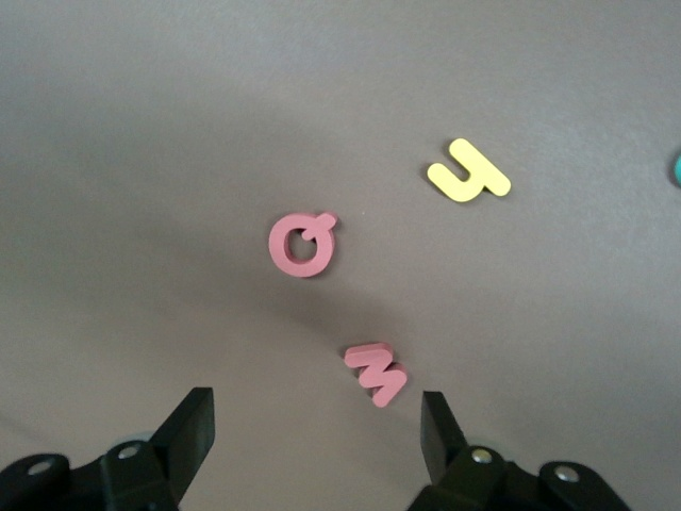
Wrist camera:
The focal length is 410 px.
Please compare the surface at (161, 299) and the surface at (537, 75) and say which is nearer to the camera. the surface at (537, 75)
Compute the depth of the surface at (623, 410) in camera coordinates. 0.212 meters
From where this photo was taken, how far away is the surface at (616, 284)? 0.197 meters
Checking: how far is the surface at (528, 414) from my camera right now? 0.220 meters
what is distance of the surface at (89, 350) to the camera 0.252 meters
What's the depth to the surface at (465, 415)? 0.226 meters
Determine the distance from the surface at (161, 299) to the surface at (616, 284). 0.239 meters
